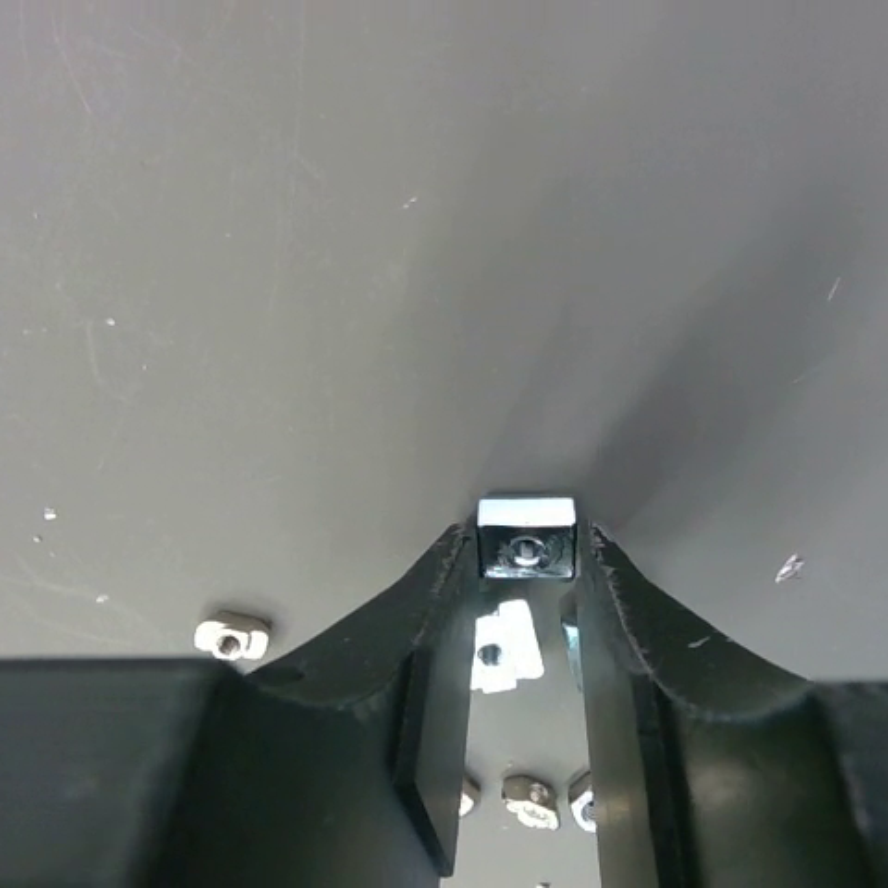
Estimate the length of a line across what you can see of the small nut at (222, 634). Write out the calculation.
Real size ≈ 1.5 cm
Opposite edges: (195, 630), (266, 642)
Size in pixels = √((266 - 195)² + (642 - 630)²) = 72 px
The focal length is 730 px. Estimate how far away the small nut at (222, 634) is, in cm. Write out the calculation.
Distance = focal length · real size / size in pixels = 730 · 1.5 / 72 = 15.2 cm
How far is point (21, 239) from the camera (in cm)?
13.1
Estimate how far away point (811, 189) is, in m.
0.13
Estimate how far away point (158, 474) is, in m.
0.15
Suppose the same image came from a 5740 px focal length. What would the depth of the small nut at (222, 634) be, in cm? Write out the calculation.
Distance = focal length · real size / size in pixels = 5740 · 1.5 / 72 = 119.6 cm
